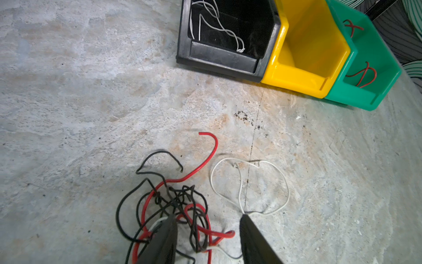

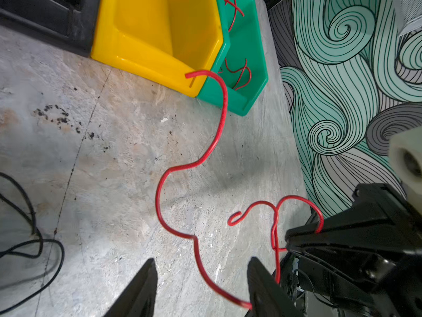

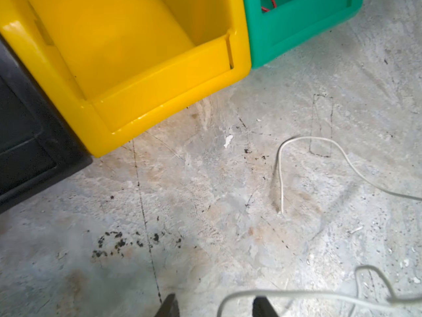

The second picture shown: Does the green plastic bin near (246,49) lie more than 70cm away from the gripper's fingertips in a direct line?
no
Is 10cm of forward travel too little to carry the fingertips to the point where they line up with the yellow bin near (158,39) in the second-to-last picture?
yes
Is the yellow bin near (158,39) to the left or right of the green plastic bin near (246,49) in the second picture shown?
left
